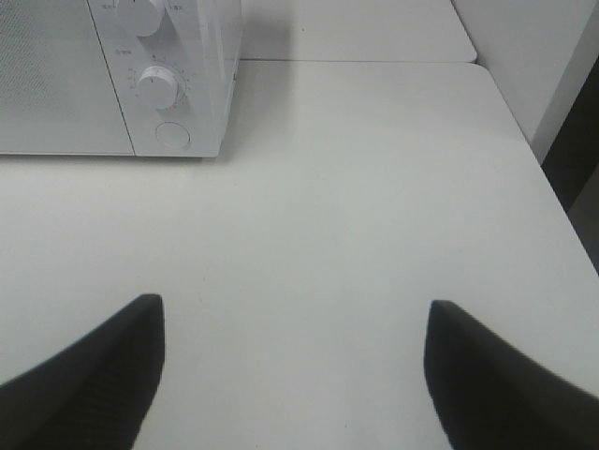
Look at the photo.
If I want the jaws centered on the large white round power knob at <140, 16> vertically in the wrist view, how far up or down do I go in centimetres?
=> Up: 8.1 cm
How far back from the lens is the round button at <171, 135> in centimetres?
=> ~49.8 cm
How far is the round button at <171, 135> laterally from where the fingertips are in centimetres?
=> Left: 12.8 cm
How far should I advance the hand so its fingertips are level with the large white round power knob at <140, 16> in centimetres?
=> ~32.4 cm
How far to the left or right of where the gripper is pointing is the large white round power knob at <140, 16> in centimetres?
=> Left: 12.6 cm
